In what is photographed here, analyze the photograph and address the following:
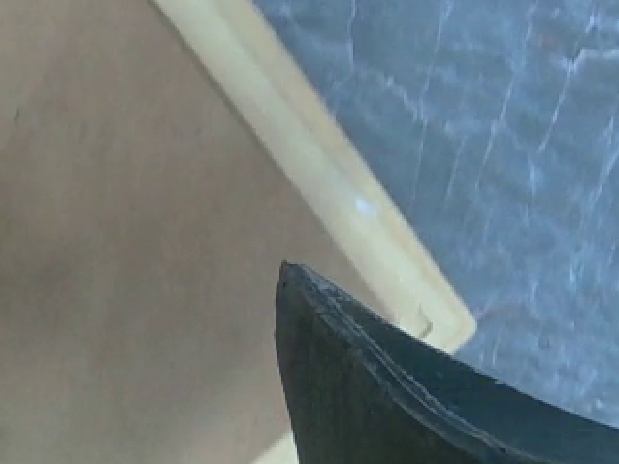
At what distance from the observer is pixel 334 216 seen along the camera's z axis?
179 mm

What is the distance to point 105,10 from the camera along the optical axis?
14.8cm

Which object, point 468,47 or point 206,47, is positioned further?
point 468,47

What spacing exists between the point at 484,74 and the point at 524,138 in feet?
0.07

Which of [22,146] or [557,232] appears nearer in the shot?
[22,146]

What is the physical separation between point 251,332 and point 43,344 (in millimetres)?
44

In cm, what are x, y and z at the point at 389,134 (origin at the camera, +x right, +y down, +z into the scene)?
(1.7, -2.2, 19.7)

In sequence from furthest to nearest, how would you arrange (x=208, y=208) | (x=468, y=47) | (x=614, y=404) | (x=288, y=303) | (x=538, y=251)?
(x=614, y=404), (x=538, y=251), (x=468, y=47), (x=208, y=208), (x=288, y=303)

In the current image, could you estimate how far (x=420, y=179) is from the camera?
0.667ft

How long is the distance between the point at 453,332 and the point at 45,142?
0.332 feet

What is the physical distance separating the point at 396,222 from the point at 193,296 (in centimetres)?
4.6

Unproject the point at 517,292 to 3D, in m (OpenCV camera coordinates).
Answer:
(0.049, 0.014, 0.224)

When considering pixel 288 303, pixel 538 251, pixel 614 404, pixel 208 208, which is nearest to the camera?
pixel 288 303

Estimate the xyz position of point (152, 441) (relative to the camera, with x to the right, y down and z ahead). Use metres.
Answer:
(-0.033, 0.044, 0.177)

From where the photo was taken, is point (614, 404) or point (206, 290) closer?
point (206, 290)

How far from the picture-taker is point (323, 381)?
0.396 feet

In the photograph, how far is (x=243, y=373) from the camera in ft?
0.59

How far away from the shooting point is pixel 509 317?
8.85 inches

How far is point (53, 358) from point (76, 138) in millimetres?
44

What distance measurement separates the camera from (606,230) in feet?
0.76

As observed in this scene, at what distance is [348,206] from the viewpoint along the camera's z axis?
7.06 inches

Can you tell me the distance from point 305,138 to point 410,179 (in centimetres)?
3.9

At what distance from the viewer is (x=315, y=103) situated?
0.17 m
